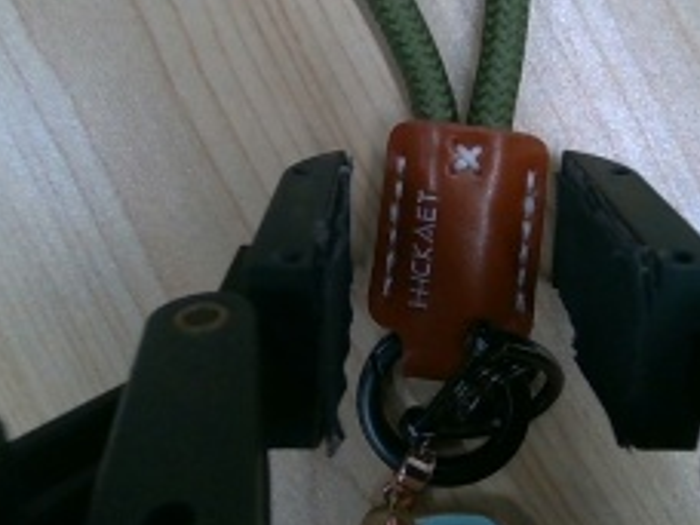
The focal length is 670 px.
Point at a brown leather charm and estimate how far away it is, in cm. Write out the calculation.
Location: (458, 222)
Endpoints: (377, 244), (539, 261)
Size in pixels = sqrt((539 - 377)^2 + (261 - 244)^2) = 163 px
Actual size: about 2.2 cm
Distance from the camera = focal length * actual size / size in pixels = 670 * 2.2 / 163 = 9.0 cm
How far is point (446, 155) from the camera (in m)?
0.092
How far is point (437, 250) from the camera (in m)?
0.100
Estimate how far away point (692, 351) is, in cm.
7.1
